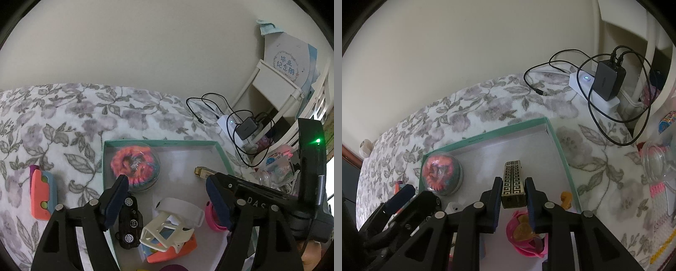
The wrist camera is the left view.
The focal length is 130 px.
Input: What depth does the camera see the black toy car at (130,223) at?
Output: About 0.121 metres
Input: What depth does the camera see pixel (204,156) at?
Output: About 0.270 metres
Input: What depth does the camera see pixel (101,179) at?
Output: About 0.169 metres
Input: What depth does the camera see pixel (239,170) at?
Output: About 0.292 metres
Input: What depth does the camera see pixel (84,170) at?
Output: About 0.166 metres
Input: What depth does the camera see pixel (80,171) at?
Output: About 0.162 metres
